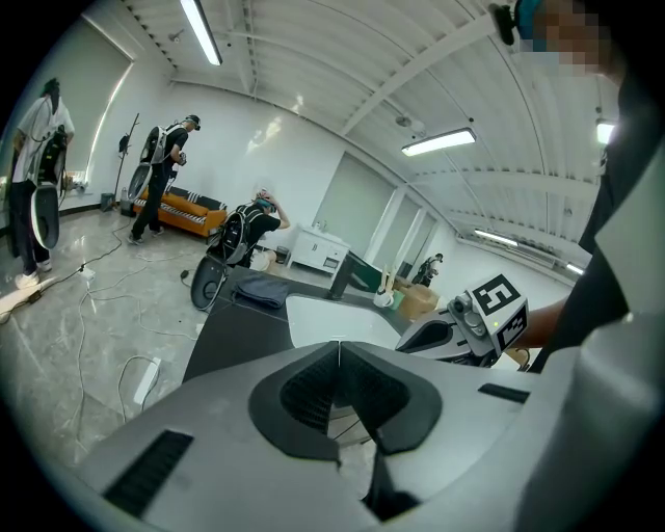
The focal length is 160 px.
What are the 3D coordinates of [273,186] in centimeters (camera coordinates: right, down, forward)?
(-110.6, -145.1, 257.2)

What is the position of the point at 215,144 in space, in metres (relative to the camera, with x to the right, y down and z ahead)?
(-2.107, -2.151, 1.959)

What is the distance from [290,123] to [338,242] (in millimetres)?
2457

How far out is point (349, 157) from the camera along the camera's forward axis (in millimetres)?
2829

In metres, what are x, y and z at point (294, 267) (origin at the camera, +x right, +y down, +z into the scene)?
(-0.757, 0.030, 2.912)

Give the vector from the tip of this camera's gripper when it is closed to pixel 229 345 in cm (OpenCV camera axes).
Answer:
(-19.8, 9.0, 12.3)

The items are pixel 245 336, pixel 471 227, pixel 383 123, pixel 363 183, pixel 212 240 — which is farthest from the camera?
pixel 471 227

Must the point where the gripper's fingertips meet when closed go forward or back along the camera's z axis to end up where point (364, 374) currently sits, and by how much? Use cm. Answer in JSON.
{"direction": "back", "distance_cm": 3.2}

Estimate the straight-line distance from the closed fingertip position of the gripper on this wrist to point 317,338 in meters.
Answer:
0.31

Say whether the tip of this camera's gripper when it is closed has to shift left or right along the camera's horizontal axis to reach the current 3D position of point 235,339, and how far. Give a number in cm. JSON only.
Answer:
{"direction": "left", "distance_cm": 19.6}

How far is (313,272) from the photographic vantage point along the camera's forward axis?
3.08 meters

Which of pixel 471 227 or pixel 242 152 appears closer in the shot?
pixel 242 152

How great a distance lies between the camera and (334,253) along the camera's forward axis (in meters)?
3.00

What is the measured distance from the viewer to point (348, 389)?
9.0 centimetres

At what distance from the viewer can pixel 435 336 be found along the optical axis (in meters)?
0.22

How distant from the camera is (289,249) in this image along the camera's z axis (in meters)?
2.96

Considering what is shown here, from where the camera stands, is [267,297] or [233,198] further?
[233,198]

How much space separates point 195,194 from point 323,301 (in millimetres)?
3233

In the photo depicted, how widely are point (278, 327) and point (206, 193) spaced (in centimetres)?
323.1

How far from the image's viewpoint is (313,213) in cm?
295.5

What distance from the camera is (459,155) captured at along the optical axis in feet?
5.61

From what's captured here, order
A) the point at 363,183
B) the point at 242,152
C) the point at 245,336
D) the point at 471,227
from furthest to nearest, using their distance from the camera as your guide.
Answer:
the point at 471,227, the point at 363,183, the point at 242,152, the point at 245,336

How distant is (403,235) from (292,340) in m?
4.14

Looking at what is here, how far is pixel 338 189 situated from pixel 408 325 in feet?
9.77

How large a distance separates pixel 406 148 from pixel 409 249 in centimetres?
275.0

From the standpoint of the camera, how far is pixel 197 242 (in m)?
1.99

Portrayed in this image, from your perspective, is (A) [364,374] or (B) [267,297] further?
(B) [267,297]
